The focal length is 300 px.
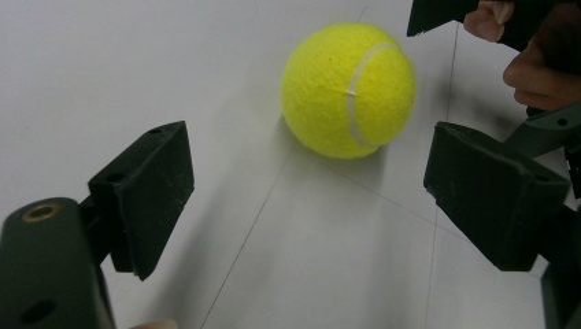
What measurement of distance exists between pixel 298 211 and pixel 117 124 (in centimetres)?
9.9

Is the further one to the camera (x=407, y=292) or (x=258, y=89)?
(x=258, y=89)

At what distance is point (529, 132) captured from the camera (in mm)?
110

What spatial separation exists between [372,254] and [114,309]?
0.113 meters

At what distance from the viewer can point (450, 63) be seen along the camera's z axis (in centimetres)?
27.3

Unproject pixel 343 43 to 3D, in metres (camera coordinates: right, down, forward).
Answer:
(0.023, -0.052, 0.126)

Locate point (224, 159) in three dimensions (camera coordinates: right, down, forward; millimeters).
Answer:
(-33, -2, 152)

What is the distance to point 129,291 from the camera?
11.0 cm

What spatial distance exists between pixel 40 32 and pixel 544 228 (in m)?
0.227

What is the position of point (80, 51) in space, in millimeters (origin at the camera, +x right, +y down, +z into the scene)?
(-114, -62, 161)

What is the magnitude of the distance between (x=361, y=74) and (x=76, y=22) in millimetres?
167

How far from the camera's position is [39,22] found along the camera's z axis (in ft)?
0.536

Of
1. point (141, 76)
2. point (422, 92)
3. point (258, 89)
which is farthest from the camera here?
point (422, 92)

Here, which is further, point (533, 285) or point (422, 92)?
point (422, 92)

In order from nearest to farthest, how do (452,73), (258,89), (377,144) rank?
(377,144)
(258,89)
(452,73)

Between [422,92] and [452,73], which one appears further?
[452,73]

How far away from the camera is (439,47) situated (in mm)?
284

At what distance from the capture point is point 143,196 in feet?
0.236

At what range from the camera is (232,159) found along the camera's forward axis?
153 millimetres

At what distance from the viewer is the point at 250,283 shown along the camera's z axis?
0.406ft

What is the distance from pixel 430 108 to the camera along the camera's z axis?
0.227 meters

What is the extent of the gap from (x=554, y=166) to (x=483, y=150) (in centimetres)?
23.6

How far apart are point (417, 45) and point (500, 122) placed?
0.323ft
